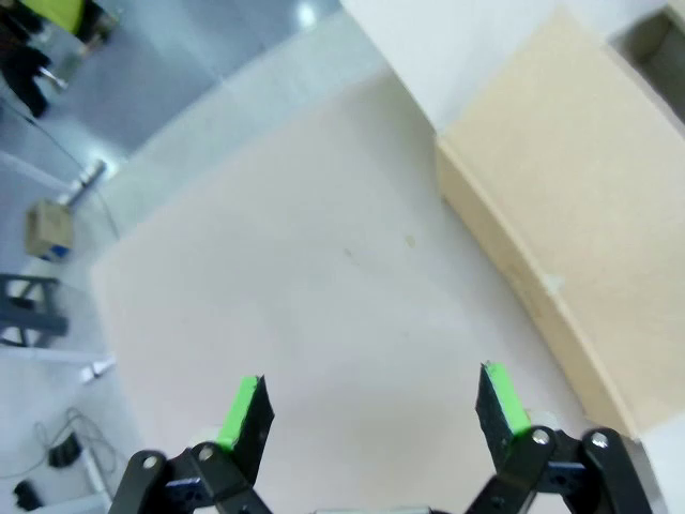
Question: What depth does the camera see the spot at pixel <212, 18> at (inches)?
Answer: ~65.5 inches

Question: So how far away from us is the spot at pixel <478, 181> in this picture (inches)?
Answer: ~10.1 inches

Question: Estimate the camera's range to the spot at pixel <270, 381>. I need it in inches.
Answer: ~13.6 inches

Question: how far away is the spot at pixel <316, 469> from the camera in this shot
I need it in inches.
Answer: ~12.7 inches

Question: Tell me the distance from the viewpoint to the spot at pixel <424, 200>. I need it in inches.
Answer: ~14.3 inches

Question: Measure how far the spot at pixel <212, 18> and the spot at pixel <270, 381> are from each other. I need it in inches.
Answer: ~78.6 inches

Question: From the viewpoint of this shot, is the spot at pixel <293, 320> under 20 inches away? Answer yes or no.
Answer: yes

Question: Report the depth value at the spot at pixel <349, 303>. I need it in inches.
Answer: ~13.9 inches

